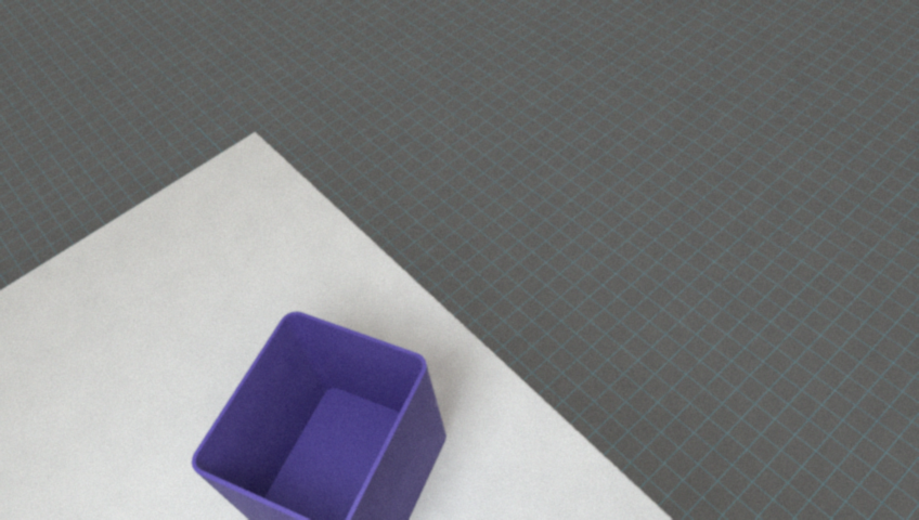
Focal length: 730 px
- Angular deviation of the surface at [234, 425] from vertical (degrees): 0 degrees
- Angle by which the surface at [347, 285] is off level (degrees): 0 degrees
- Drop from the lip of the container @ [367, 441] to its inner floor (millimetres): 172 mm
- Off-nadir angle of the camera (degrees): 36 degrees
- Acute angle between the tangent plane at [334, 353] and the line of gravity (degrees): 0 degrees
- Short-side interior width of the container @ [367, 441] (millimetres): 157 mm
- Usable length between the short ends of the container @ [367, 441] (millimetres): 174 mm
